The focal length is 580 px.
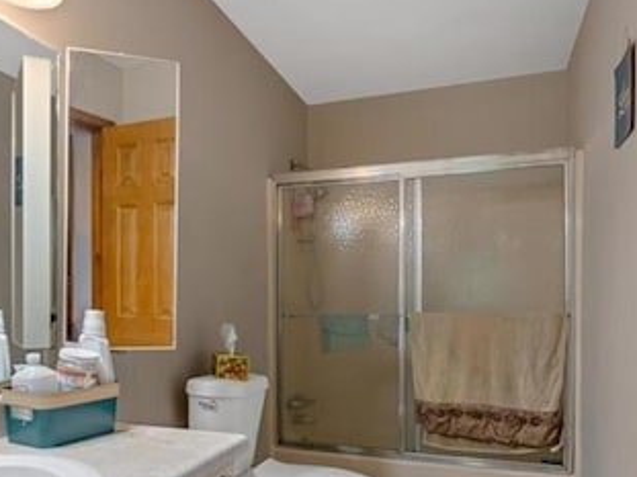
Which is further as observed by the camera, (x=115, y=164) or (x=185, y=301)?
(x=185, y=301)

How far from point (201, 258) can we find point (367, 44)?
55.0 inches

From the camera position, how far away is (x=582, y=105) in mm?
2855

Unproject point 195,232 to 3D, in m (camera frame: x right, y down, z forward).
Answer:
(-0.49, -0.02, 2.30)

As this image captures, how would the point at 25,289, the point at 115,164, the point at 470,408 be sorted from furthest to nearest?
the point at 470,408 → the point at 115,164 → the point at 25,289

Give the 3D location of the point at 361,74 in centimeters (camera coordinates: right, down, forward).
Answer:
(21, -87, 337)

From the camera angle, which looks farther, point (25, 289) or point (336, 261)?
point (336, 261)

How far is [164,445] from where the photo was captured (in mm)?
1220

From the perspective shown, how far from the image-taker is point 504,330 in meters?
2.87

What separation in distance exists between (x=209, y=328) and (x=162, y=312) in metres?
0.42

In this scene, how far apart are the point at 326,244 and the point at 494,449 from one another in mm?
1316

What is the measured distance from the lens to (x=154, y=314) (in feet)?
6.35

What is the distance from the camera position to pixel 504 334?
2870mm

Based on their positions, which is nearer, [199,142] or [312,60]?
[199,142]

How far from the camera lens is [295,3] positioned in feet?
8.54

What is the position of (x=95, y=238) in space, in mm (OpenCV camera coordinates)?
(-676, 3, 1704)

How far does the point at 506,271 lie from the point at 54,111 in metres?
2.18

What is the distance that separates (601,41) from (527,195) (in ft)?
2.53

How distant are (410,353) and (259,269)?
878 millimetres

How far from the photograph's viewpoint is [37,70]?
4.99ft

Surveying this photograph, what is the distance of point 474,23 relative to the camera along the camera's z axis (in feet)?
9.39

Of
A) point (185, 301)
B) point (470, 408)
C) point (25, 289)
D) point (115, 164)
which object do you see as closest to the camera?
point (25, 289)

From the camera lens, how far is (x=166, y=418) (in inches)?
79.6
